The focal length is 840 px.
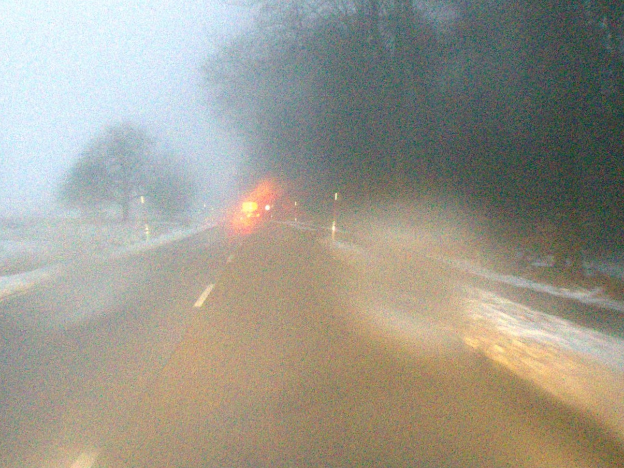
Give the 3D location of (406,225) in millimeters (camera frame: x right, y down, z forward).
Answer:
(4919, -420, 43880)

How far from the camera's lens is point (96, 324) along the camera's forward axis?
1134 cm

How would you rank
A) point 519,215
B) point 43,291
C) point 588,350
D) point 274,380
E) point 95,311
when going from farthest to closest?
point 519,215 → point 43,291 → point 95,311 → point 588,350 → point 274,380

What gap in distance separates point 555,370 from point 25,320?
7.19 m

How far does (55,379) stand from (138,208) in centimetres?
3249

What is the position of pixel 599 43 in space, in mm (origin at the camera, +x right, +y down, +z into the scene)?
(4701, -2969, 13727)

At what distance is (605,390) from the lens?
681 cm

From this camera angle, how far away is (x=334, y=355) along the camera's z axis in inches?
357

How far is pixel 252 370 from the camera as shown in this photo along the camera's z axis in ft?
26.7

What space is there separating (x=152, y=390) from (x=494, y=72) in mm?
9576

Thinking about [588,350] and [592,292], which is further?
[592,292]

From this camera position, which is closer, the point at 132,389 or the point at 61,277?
the point at 132,389

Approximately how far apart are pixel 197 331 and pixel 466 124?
55.0 ft

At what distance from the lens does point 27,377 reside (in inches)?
308

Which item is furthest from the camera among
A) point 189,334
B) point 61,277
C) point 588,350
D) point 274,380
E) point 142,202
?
point 142,202

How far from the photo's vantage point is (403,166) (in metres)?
43.5

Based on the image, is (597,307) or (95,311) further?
(597,307)

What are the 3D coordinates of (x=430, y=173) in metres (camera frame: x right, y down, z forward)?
(5.14, -2.50, 36.43)

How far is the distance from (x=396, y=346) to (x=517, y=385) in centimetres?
227

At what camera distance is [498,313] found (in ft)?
39.1

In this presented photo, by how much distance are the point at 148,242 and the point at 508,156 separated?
65.4 feet

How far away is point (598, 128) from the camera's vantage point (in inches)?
549

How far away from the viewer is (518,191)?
27.0 metres
